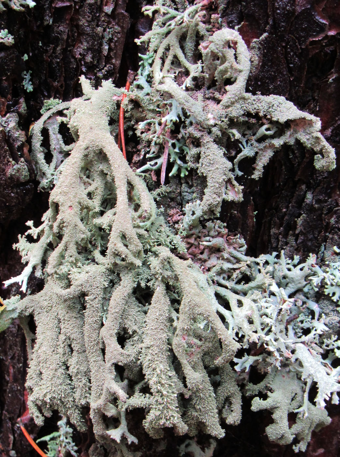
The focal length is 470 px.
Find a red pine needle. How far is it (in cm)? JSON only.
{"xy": [121, 122], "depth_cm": 11.1}
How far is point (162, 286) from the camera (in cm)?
9.9
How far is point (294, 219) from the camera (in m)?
0.12
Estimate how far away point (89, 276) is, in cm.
9.8
